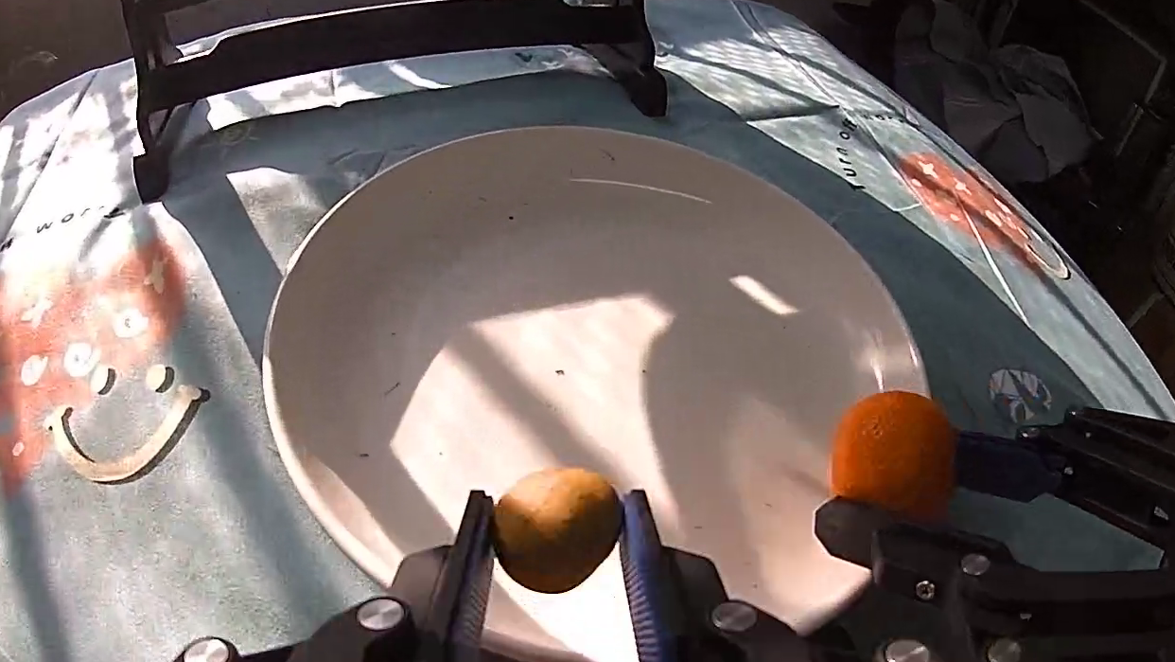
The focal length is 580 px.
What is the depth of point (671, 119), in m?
0.383
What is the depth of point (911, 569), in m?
0.106
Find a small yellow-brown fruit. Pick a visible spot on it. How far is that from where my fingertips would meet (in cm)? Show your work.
Where the fingertips would meet: pixel (553, 509), depth ≈ 13.1 cm
Small yellow-brown fruit: pixel (555, 525), depth ≈ 10.6 cm
Forward = object depth - fingertip depth = 10.6 - 13.1 = -2.5 cm
Right of the fingertips ≈ 0.0 cm
Down from the fingertips ≈ -0.3 cm
Total distance = sqrt(forward^2 + right^2 + down^2) = sqrt((-2.5)^2 + 0.0^2 + (-0.3)^2) = 2.5 cm
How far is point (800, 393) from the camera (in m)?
0.228
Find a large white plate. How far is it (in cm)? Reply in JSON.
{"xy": [517, 211], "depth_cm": 27.9}
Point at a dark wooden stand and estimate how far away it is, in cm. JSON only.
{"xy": [384, 40], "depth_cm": 34.3}
